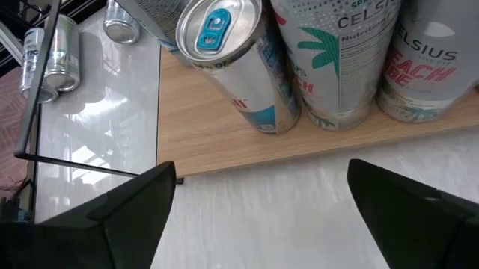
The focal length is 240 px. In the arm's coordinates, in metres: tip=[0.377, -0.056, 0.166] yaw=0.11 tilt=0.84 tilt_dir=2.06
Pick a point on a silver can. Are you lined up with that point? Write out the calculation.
Silver can: at (122, 28)
Where the gripper would land if lowered straight down: (310, 210)
Gap right in the picture ≈ -0.266 m
Gap up in the picture ≈ 0.300 m
Picture right, in the arm's axes = (cos(yaw), sin(yaw)) = (cos(0.11), sin(0.11)) = (0.994, 0.110)
Picture up, in the arm's axes = (-sin(yaw), cos(yaw)) = (-0.110, 0.994)
Move = gap right × picture right + gap up × picture up = -0.266 × (0.994, 0.110) + 0.300 × (-0.110, 0.994) = (-0.297, 0.269) m
New position = tip + move = (0.377, -0.056) + (-0.297, 0.269) = (0.080, 0.213) m
Distance to move = √((-0.297)² + 0.269²) = 0.401 m
Lined up (within 0.02 m)? 0.401 ≥ 0.02, so no
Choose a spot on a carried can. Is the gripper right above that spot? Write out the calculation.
Carried can: at (431, 75)
Where the gripper would land if lowered straight down: (310, 210)
Gap right in the picture ≈ 0.089 m
Gap up in the picture ≈ 0.057 m
Picture right, in the arm's axes = (cos(yaw), sin(yaw)) = (cos(0.11), sin(0.11)) = (0.994, 0.110)
Picture up, in the arm's axes = (-sin(yaw), cos(yaw)) = (-0.110, 0.994)
Move = gap right × picture right + gap up × picture up = 0.089 × (0.994, 0.110) + 0.057 × (-0.110, 0.994) = (0.082, 0.066) m
New position = tip + move = (0.377, -0.056) + (0.082, 0.066) = (0.459, 0.010) m
Distance to move = √(0.082² + 0.066²) = 0.105 m
Lined up (within 0.02 m)? 0.105 ≥ 0.02, so no
